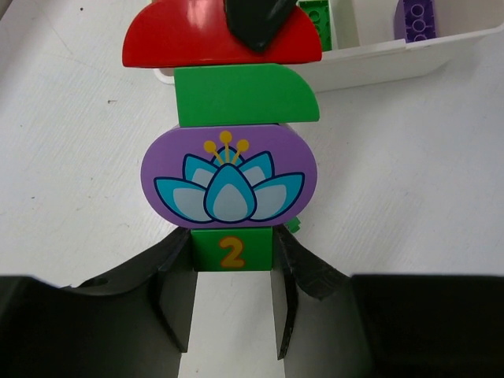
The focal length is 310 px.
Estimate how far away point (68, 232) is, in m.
0.339
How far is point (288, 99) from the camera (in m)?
0.101
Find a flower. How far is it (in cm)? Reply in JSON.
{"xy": [231, 189], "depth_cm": 11.2}
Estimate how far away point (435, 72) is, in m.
0.330
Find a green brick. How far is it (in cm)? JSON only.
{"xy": [221, 250], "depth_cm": 12.7}
